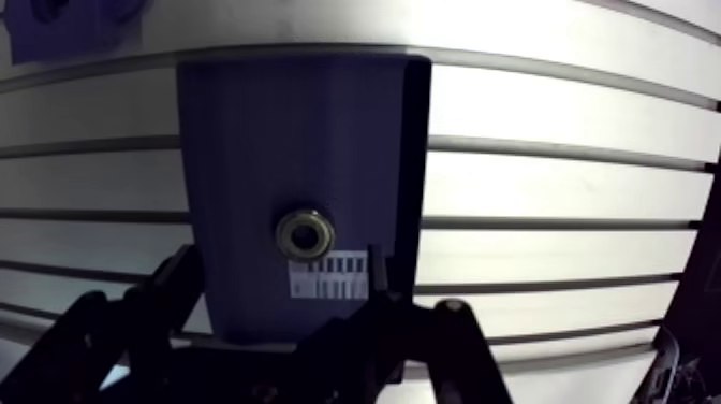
[INFO] more distant: the surface at [648, 274] or the surface at [117, 63]: the surface at [648, 274]
[INFO] lens-to-surface at [152, 38] distance: 201mm
[INFO] the surface at [334, 234] depth from viewpoint: 234mm
